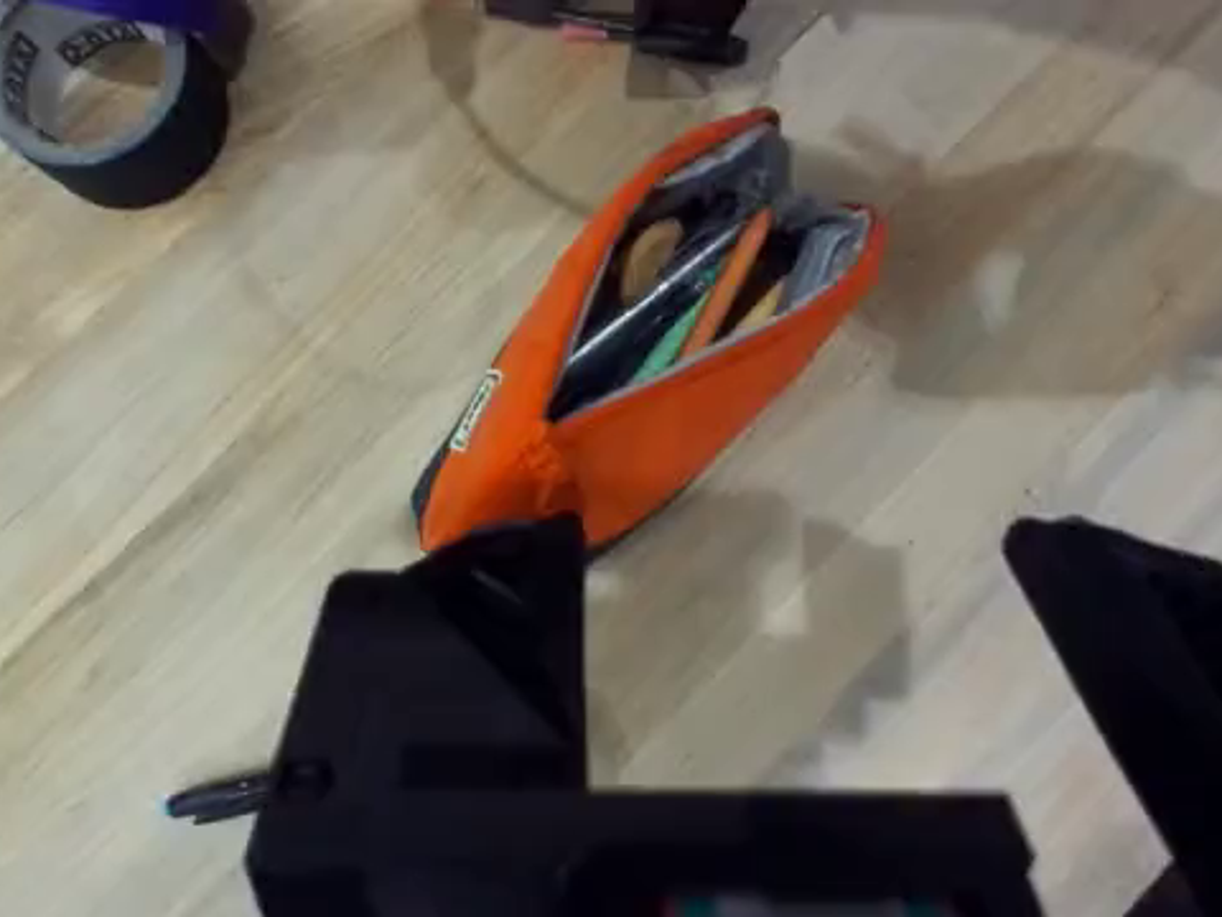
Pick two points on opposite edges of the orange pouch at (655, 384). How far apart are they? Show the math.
Actual size: about 9.5 cm
Edge pixels: (548, 280), (722, 449)
Size in the image = sqrt((722 - 548)^2 + (449 - 280)^2) = 243 px
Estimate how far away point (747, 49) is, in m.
0.443
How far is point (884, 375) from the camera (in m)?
0.428
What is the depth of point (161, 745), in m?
0.411
